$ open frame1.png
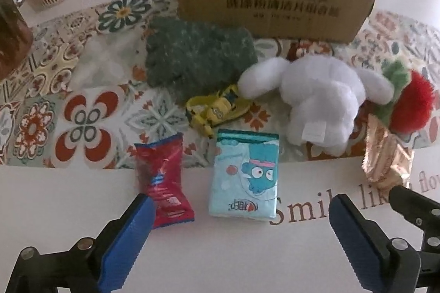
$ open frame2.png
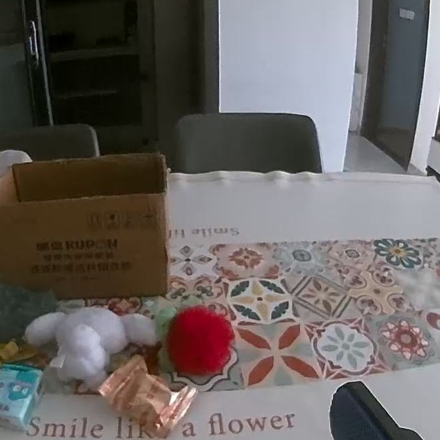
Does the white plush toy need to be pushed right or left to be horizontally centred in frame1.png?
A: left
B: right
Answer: A
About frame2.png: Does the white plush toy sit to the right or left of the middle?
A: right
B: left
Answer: B
